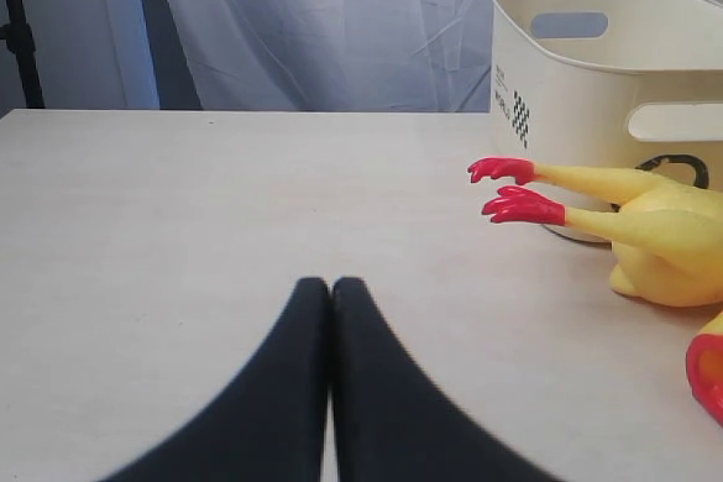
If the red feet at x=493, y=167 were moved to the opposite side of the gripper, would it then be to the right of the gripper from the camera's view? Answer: No.
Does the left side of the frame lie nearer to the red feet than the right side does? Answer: No.
